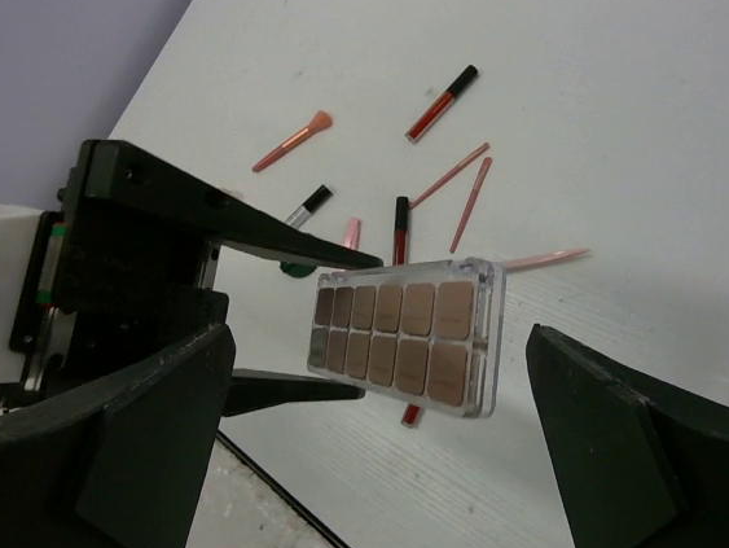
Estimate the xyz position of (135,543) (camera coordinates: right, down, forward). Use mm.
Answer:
(-41, 48, 93)

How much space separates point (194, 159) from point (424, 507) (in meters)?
0.517

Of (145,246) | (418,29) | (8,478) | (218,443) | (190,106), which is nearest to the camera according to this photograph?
(8,478)

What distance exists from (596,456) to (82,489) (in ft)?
0.295

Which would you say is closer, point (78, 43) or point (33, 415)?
point (33, 415)

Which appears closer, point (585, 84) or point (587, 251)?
point (587, 251)

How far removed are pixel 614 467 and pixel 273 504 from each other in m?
0.479

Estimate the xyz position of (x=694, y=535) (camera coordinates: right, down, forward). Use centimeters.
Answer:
(4.5, 3.5, 6.8)

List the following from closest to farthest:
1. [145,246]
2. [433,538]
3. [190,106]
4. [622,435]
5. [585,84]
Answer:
[622,435] < [145,246] < [433,538] < [585,84] < [190,106]

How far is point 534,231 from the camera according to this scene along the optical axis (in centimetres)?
47.3

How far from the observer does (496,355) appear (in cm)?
16.1

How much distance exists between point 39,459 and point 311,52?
0.666 metres

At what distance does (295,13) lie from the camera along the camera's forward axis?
0.689 metres

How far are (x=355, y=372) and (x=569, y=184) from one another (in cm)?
34.4

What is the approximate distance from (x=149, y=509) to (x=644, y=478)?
0.088 metres

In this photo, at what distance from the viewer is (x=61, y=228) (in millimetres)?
179

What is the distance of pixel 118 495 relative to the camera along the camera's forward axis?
8.7cm

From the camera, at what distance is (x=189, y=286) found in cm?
22.7

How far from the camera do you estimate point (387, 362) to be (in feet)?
0.644

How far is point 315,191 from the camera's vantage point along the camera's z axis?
0.592 metres

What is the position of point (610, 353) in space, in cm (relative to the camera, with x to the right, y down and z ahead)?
(20.5, 6.6, 41.9)

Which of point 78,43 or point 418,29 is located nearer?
point 418,29

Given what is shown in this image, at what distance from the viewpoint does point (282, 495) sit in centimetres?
50.8
